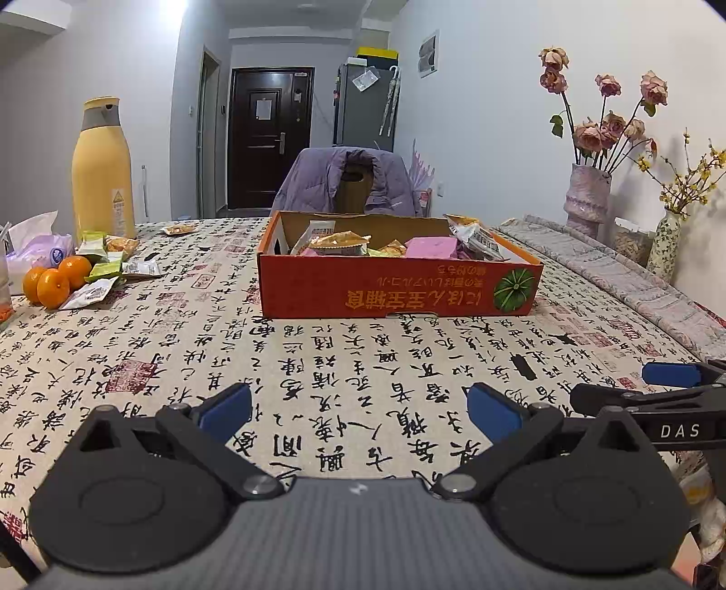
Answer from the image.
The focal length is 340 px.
Looking at this photo, what's the depth of the box at column 395, row 288? Reply in plain English.
Answer: It's roughly 34.9 centimetres from the lens.
The chair at column 352, row 182 or the yellow bottle at column 103, row 170, farther from camera? Reply in plain English.
Answer: The chair is the farther one.
Compute the norm of the vector from the box at column 395, row 288 to the chair at column 352, row 182. Reply in plain English.
Answer: Somewhere around 108.5 centimetres.
Could you figure out which of the surface at column 572, row 93 and the surface at column 111, row 101 is farther away? Reply in plain English.
Answer: The more distant is the surface at column 572, row 93.
How far is the surface at column 647, row 333 from me, looking through this camera? Reply in plain English.
Answer: Approximately 36.9 centimetres.
how far the surface at column 300, row 448 from the yellow bottle at column 103, row 170
Reply in plain English.
Answer: Estimated: 61.8 centimetres.
How far is the surface at column 266, row 199 from me, looking through this camera? Reply in plain English.
Answer: Maybe 459.6 centimetres.
